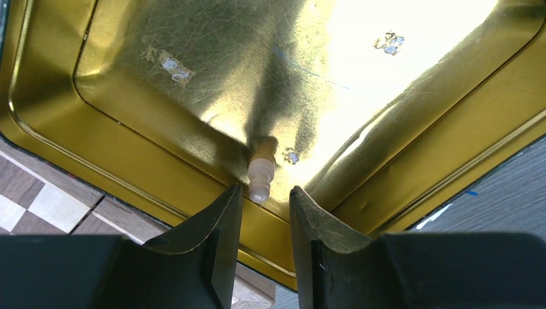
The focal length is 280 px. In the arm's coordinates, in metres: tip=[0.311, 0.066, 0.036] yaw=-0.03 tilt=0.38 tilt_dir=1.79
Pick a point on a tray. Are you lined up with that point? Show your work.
Tray: pixel (129, 96)
Going straight down, the gripper lands at: (263, 191)
Gap right in the image ≈ -0.077 m
Gap up in the image ≈ 0.043 m
Image right, in the arm's axes = (cos(yaw), sin(yaw)) = (cos(-0.03), sin(-0.03)) = (1.000, -0.030)
Image up, in the arm's axes = (-sin(yaw), cos(yaw)) = (0.030, 1.000)
Move = gap right × image right + gap up × image up = -0.077 × (1.000, -0.030) + 0.043 × (0.030, 1.000) = (-0.076, 0.045) m
Goal = tip + move = (0.311, 0.066) + (-0.076, 0.045) = (0.235, 0.111) m
Distance to move = √((-0.076)² + 0.045²) = 0.088 m
Lined up (within 0.02 m)? 0.088 ≥ 0.02, so no
